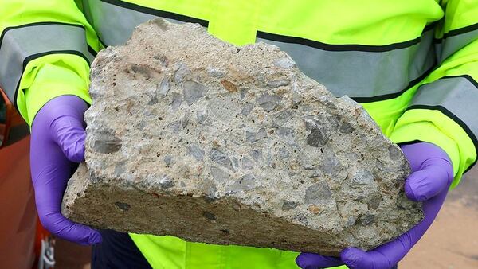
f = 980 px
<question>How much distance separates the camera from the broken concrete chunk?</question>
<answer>~0.959 metres</answer>
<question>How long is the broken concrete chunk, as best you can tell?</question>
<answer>~0.345 metres</answer>
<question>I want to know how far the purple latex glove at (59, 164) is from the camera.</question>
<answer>~1.048 metres</answer>
